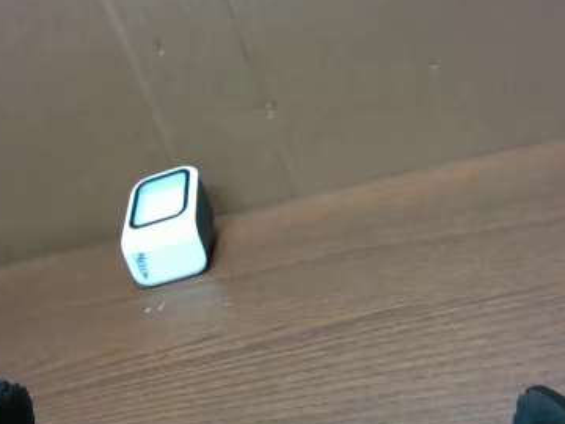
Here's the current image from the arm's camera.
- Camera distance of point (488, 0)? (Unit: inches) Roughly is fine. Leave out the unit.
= 20
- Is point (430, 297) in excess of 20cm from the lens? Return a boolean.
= true
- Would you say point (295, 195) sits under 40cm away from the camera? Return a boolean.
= false
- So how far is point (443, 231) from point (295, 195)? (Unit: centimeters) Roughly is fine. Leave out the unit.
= 23
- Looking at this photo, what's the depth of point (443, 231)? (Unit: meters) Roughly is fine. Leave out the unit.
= 0.47
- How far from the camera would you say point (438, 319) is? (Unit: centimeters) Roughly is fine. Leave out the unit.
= 37
